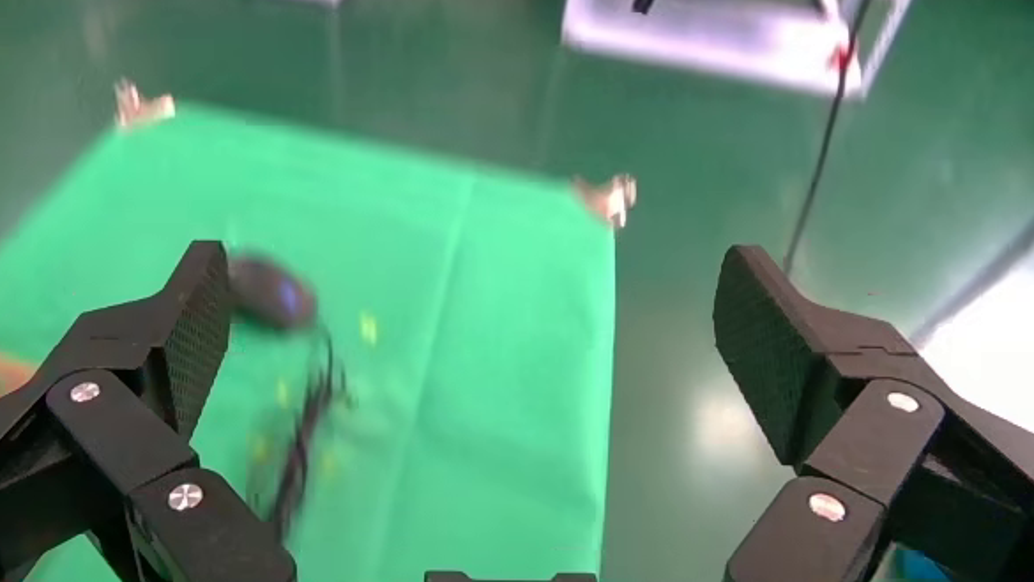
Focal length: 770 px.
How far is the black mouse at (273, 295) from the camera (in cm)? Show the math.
Actual size: about 5.6 cm
Opposite edges: (273, 262), (273, 328)
Size in pixels = 328 - 262 = 66 px
Depth = focal length * actual size / size in pixels = 770 * 5.6 / 66 = 65.3 cm
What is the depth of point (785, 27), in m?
2.74
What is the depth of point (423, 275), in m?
0.71
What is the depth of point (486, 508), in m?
0.55
